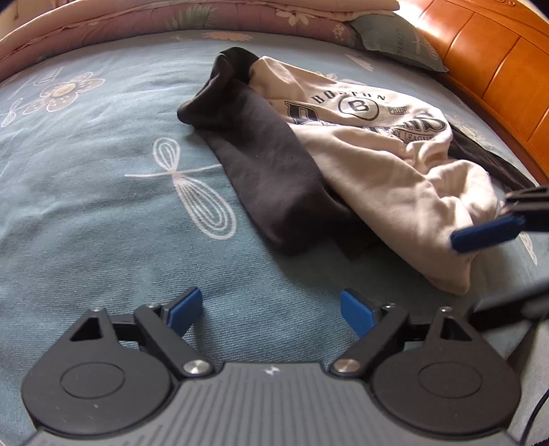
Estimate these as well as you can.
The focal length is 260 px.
Prompt: From the camera's point of view, is the spot at column 159, row 165 or the spot at column 84, row 114 farther away?
Response: The spot at column 84, row 114.

Prompt: From the camera's point of view, is the spot at column 335, row 357 or the spot at column 203, row 405 farther away?
Response: The spot at column 335, row 357.

Prompt: From the camera's point of view, is the spot at column 413, row 49 or the spot at column 469, row 162 farther away?
Response: The spot at column 413, row 49.

Prompt: i need the depth for the spot at column 306, row 407
Round it. Say it as you would aloud.
Response: Four centimetres.

Prompt: What is the distance between the spot at column 84, row 114 and the spot at column 469, row 162, measured point to point? Round it. Say it as you would aloud.
Response: Fifty centimetres.

